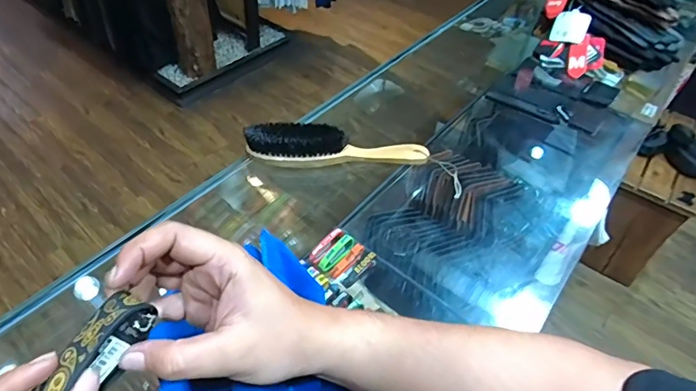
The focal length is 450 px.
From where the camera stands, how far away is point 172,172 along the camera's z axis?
93.24 inches

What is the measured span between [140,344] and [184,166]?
7.454 ft

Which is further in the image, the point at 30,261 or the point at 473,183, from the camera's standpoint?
the point at 30,261

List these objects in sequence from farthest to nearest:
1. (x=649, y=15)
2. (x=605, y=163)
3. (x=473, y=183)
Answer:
(x=605, y=163) → (x=473, y=183) → (x=649, y=15)

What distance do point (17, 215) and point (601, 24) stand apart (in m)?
2.401

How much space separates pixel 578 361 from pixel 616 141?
129.5cm

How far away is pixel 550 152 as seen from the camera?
158.4 cm

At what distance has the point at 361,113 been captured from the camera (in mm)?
2634

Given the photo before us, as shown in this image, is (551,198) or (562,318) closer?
(551,198)

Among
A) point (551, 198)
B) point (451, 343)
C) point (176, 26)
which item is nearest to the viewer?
point (451, 343)

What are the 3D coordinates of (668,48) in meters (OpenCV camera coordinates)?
(0.557, -0.260, 0.830)

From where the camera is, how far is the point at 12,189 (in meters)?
2.152

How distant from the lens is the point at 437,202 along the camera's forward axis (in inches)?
43.53

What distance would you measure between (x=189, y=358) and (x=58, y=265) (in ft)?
6.453

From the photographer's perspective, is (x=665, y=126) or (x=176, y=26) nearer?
(x=665, y=126)

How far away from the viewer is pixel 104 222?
1.969m

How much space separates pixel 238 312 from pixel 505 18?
2007 millimetres

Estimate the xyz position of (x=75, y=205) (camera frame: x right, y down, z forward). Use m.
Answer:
(-1.355, 0.049, 2.116)

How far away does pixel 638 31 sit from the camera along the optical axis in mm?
833

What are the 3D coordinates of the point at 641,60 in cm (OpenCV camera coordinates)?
(50.6, -23.6, 82.0)

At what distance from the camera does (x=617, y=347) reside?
1.971m

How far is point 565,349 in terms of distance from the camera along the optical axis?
0.382m

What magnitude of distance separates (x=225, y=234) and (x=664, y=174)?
1.758 meters
